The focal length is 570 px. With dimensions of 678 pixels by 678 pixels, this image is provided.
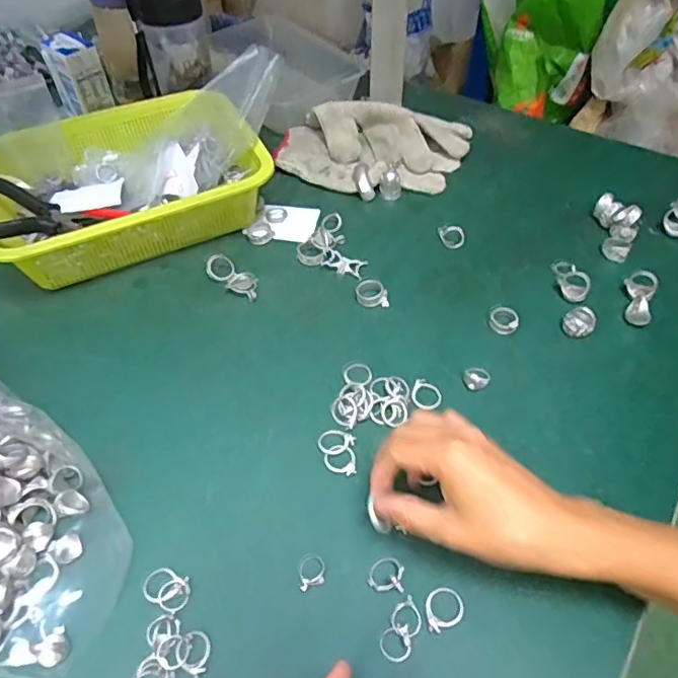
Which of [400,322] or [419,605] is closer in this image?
[419,605]

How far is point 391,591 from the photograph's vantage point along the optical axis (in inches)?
13.98

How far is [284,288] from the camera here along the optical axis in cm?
53.3

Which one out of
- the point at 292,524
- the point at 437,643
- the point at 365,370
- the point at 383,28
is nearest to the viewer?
the point at 437,643

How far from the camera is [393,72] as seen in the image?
698mm

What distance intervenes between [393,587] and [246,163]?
428 mm

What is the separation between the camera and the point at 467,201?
2.001 ft

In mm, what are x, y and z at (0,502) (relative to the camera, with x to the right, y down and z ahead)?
(-226, 109, 377)

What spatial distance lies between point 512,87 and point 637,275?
1.217 metres

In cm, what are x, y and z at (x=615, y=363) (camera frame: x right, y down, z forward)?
(23.1, 2.0, 47.1)

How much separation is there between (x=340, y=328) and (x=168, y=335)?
0.151 meters

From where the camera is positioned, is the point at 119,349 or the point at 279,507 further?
the point at 119,349

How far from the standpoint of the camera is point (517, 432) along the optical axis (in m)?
0.433

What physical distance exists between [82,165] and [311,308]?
0.308m

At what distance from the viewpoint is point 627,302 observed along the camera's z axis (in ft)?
1.662

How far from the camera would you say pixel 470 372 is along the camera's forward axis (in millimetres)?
458

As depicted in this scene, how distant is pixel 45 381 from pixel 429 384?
0.311 meters

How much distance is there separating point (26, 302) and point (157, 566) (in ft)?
0.942

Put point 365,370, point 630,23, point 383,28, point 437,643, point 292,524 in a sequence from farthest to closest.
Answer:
point 630,23
point 383,28
point 365,370
point 292,524
point 437,643

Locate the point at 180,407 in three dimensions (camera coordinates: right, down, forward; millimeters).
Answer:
(-126, 55, 451)

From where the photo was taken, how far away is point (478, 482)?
307 mm

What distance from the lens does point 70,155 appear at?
61.1cm

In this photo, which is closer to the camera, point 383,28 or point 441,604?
point 441,604
